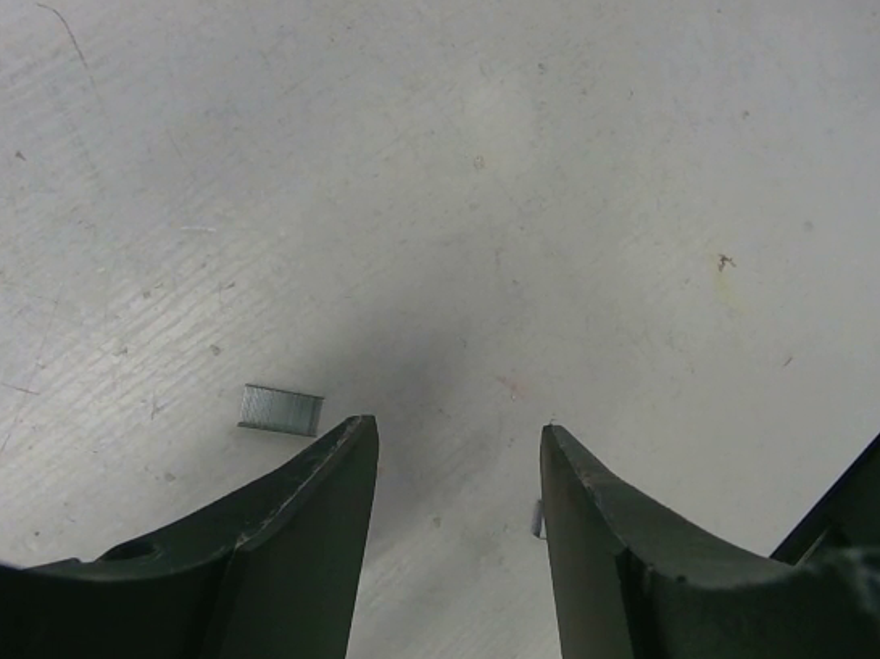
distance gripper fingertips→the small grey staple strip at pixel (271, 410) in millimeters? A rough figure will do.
74mm

